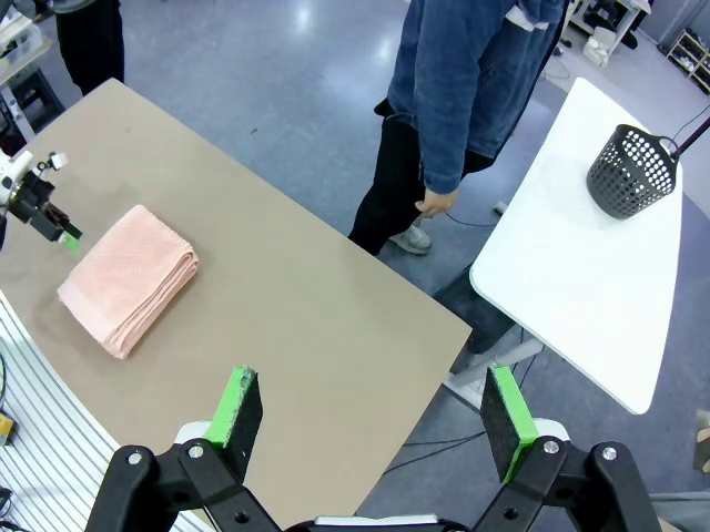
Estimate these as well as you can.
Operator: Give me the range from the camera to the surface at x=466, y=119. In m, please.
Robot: Roughly 0.721 metres.
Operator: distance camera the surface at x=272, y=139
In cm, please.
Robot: Roughly 204.6 centimetres.
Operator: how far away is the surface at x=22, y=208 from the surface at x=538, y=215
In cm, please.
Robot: Roughly 115.8 centimetres.
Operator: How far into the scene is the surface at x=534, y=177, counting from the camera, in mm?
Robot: Roughly 1024 millimetres.
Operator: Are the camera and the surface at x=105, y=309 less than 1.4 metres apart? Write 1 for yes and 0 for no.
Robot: 1
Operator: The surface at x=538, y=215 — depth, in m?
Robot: Roughly 0.964 metres.
